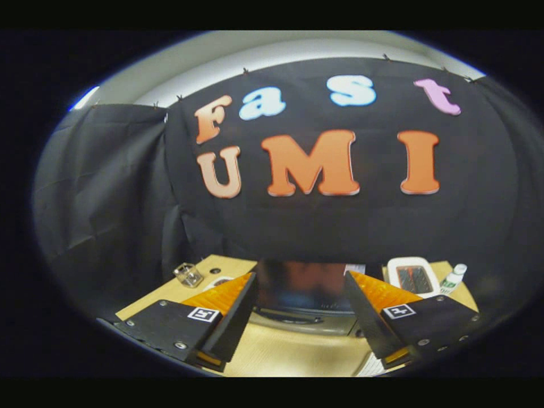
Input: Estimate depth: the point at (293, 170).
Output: Around 725 millimetres.
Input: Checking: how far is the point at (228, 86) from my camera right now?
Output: Around 776 millimetres.
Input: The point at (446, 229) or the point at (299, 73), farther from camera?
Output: The point at (299, 73).
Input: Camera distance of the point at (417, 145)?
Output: Around 494 millimetres.
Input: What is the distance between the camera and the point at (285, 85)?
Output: Around 650 millimetres.
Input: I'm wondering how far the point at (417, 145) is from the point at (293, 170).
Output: Around 502 millimetres.
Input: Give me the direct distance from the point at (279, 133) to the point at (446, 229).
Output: Around 830 millimetres.
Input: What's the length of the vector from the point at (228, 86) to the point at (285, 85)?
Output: Around 335 millimetres.
